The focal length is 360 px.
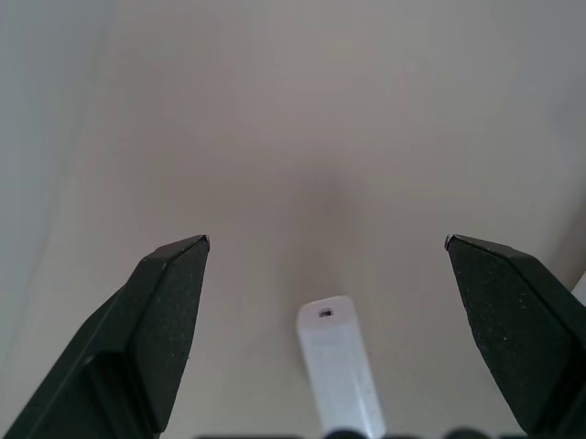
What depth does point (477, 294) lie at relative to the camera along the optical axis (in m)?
0.087

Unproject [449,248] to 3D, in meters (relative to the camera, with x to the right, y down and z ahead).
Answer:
(0.045, 0.008, 0.103)

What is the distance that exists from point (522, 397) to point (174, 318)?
72 mm

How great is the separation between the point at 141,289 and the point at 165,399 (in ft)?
0.073

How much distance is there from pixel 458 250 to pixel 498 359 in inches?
1.17

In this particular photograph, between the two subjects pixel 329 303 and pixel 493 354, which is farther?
pixel 329 303

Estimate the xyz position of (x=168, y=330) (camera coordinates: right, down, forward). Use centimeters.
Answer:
(-2.5, 2.2, 7.1)

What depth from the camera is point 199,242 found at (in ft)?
0.319

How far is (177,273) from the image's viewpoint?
0.078m

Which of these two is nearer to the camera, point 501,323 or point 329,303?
point 501,323

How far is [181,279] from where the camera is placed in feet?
0.265

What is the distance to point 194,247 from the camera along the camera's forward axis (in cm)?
9.2

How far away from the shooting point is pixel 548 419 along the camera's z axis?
0.064 meters

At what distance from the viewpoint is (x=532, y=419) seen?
0.067 meters

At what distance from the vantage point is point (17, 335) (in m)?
0.187

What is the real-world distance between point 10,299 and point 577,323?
0.235 m

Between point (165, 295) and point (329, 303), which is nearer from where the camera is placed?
point (165, 295)
